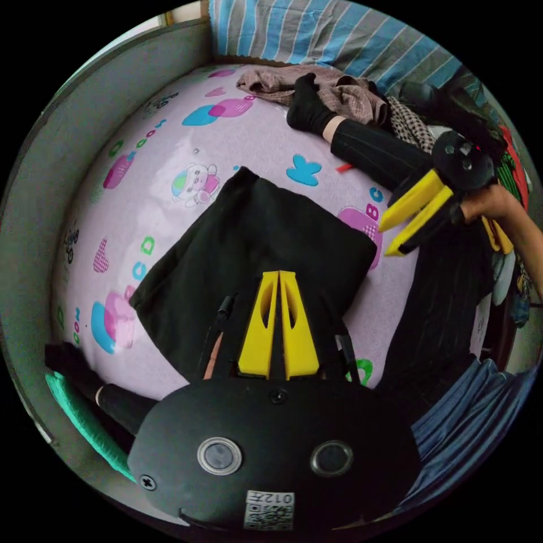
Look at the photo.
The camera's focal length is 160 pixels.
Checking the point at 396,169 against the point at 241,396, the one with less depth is the point at 241,396.
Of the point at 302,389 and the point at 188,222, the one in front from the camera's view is the point at 302,389.
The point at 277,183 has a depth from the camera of 317 mm.
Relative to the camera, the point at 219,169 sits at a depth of 311 mm.
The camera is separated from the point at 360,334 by 313 mm.
